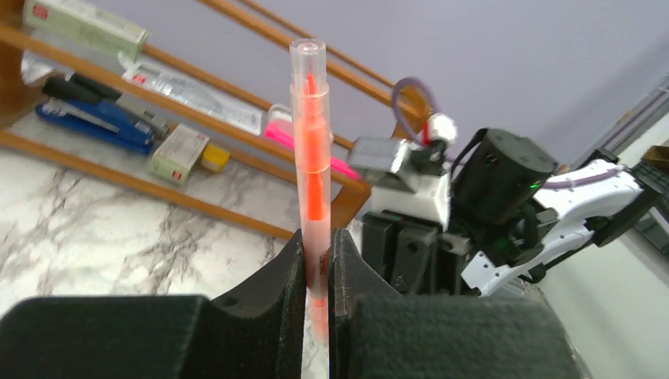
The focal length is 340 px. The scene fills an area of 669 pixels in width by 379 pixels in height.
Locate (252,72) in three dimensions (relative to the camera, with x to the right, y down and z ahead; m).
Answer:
(-0.158, -0.225, 0.633)

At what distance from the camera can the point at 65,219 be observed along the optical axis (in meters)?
0.404

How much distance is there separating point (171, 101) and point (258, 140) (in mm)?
114

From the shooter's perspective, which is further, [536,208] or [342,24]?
[342,24]

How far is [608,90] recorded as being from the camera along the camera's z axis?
0.625 meters

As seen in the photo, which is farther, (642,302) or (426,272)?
(642,302)

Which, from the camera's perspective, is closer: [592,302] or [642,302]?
[642,302]

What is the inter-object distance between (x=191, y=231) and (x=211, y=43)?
344mm

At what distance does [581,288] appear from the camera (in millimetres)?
2313

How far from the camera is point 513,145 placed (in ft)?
0.888

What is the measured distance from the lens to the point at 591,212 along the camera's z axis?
1.336 feet

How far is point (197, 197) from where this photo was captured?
1.771ft

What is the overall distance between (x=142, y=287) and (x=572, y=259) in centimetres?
285.5

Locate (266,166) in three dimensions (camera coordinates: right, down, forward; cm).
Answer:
(-14.3, -5.5, 68.2)

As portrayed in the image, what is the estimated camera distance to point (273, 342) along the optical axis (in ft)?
0.203

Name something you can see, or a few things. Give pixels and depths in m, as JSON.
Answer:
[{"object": "orange pen", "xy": [310, 157], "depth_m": 0.099}]

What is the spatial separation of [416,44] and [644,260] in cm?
234.4

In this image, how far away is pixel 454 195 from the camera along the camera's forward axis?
0.963 ft
